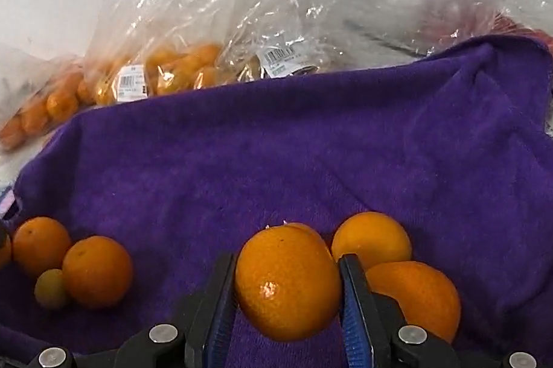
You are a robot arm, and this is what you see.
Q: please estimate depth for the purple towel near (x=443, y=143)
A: 7.9 inches
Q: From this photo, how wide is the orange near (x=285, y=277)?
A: 1.1 inches
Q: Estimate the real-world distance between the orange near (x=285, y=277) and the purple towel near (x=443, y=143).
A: 5.6 inches
